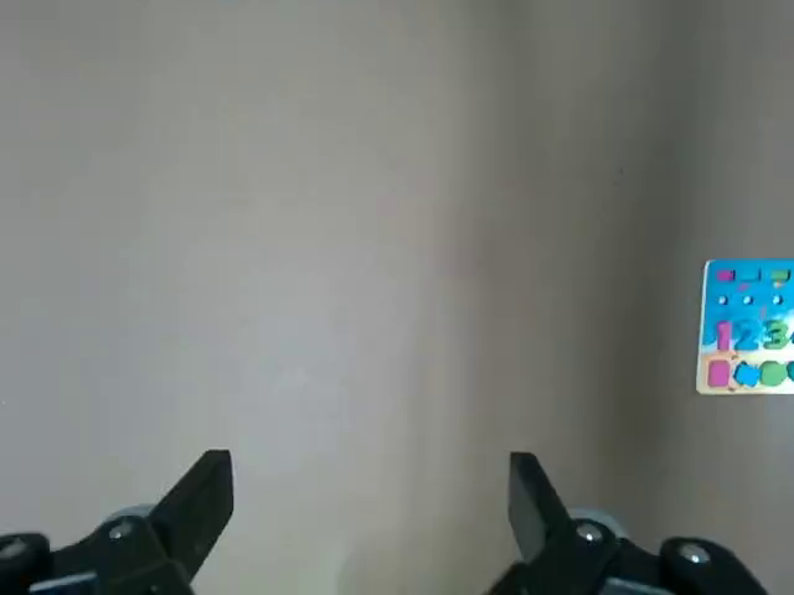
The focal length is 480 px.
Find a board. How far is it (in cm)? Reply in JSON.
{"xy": [747, 325], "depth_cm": 62.3}
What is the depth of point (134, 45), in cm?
58.5
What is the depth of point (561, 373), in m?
0.635
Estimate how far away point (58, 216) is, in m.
0.612
